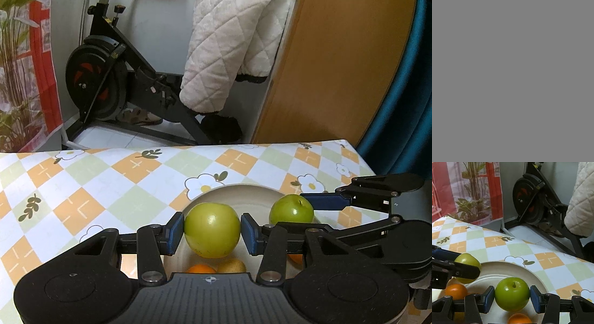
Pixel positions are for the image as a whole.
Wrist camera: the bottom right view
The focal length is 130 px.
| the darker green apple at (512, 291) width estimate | 3.9 centimetres. |
